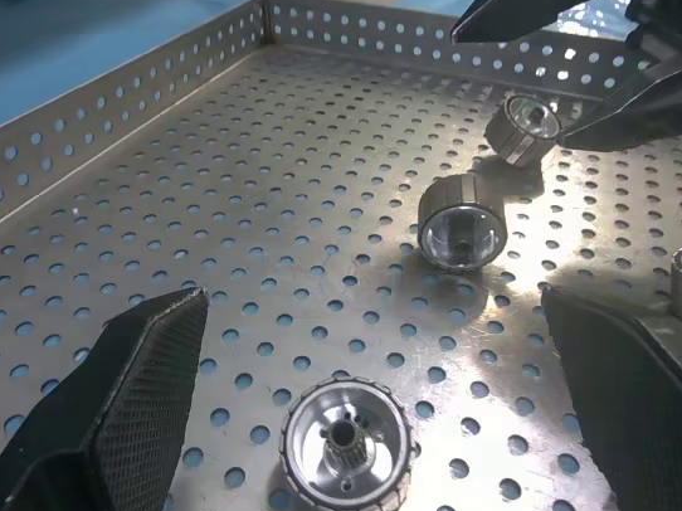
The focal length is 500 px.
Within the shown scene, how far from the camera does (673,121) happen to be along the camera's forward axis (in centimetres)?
16.6

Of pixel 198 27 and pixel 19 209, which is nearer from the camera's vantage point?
pixel 19 209

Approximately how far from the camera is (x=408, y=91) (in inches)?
13.66

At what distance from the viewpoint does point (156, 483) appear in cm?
7.3

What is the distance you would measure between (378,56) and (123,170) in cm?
21.5

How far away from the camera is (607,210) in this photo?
24.6 centimetres

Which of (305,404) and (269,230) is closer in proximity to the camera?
(305,404)

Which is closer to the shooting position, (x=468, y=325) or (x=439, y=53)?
(x=468, y=325)

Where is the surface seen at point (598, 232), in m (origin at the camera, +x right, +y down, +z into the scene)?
(0.119, -0.011, 0.234)

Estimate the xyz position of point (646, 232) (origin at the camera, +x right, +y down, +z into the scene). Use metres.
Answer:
(0.140, -0.011, 0.232)

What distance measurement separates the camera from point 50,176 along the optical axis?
0.253 metres

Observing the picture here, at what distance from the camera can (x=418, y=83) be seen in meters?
0.356

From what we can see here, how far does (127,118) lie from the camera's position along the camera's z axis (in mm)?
292

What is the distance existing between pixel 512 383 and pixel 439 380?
0.95 inches

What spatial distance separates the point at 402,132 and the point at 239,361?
0.184 meters

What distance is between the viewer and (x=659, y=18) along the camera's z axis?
207 millimetres

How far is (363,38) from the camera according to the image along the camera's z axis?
1.251 ft

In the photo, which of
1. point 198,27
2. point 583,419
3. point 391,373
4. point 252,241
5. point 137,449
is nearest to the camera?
point 137,449

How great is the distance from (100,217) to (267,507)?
6.49 inches

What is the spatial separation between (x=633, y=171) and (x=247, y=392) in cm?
23.5

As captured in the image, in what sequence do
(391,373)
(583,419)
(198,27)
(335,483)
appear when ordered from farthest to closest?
(198,27) → (391,373) → (335,483) → (583,419)

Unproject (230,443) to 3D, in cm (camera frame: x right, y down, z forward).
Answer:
(-3.4, 5.9, 15.3)

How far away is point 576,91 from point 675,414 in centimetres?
32.6
